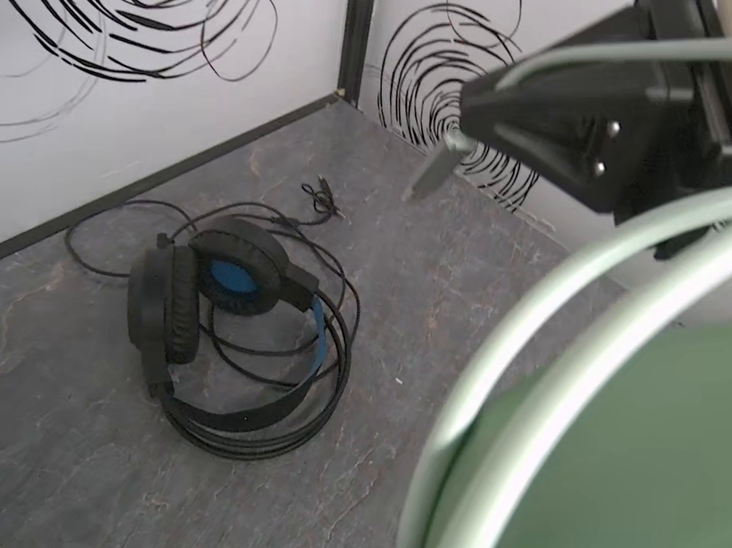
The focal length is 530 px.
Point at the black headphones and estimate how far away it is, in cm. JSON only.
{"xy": [231, 264], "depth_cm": 51.6}
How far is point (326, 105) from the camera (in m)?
0.858
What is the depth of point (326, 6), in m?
0.794
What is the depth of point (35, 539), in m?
0.401
